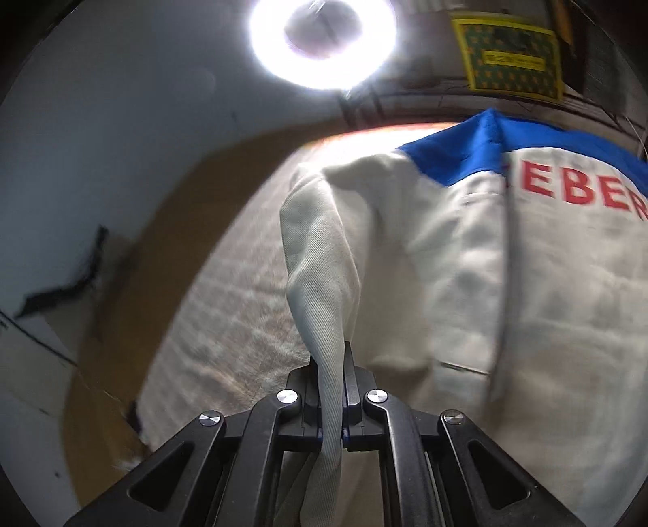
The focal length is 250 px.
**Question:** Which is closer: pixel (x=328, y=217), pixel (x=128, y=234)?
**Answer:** Pixel (x=328, y=217) is in front.

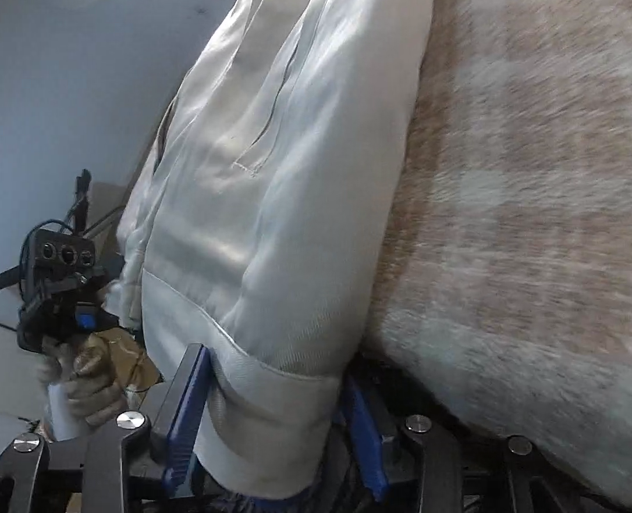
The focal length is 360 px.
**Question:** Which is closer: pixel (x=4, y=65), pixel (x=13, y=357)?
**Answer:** Pixel (x=4, y=65) is in front.

